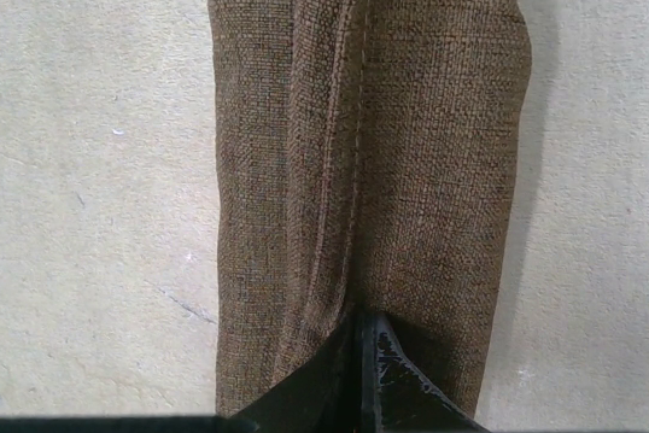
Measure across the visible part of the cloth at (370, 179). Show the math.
Physical span ≈ 8.1 cm
Opposite edges: (218, 179), (514, 179)
Span in the image = 514 − 218 = 296 px
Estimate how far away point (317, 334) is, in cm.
14.3
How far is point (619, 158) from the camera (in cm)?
13.0
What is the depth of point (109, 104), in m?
0.16
